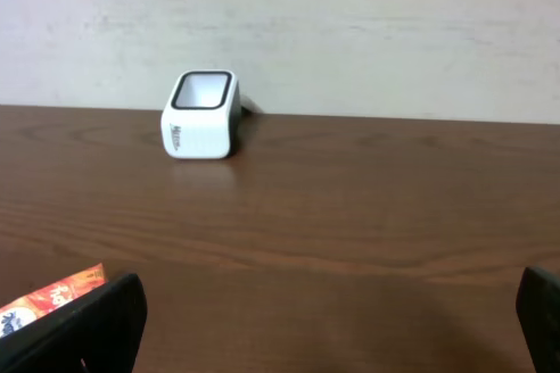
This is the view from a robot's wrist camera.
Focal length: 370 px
* **jaw tips to the red packet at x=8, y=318 forward along the gripper's pointing direction:** 112 mm
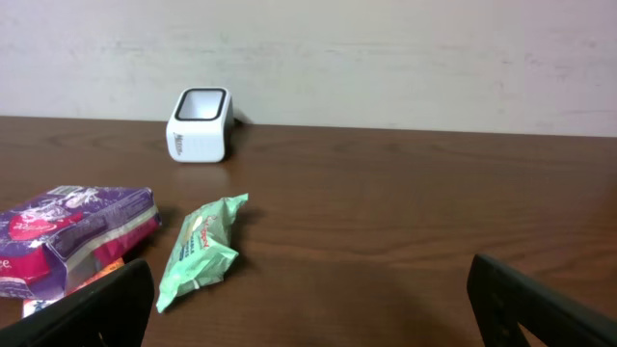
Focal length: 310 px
* **jaw tips to the green packet at x=202, y=256 forward along the gripper's pointing direction:** 137 mm
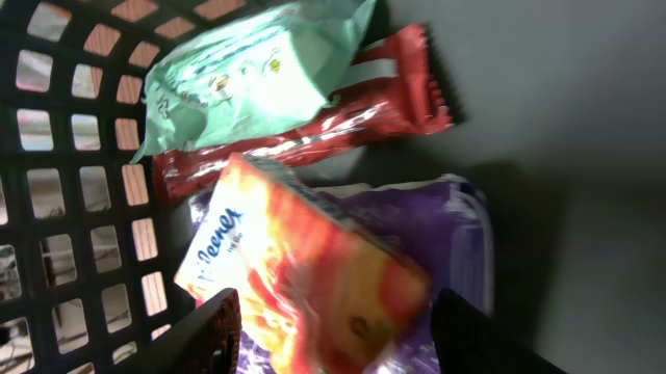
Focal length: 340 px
* **jaw tips to the pale green packet at x=241, y=84 forward along the gripper's pointing direction:** 81 mm
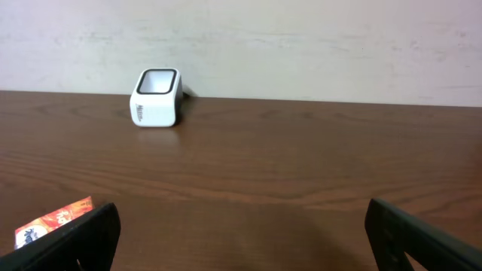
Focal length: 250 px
* **jaw tips to the red packet forward along the gripper's pointing direction:** 108 mm
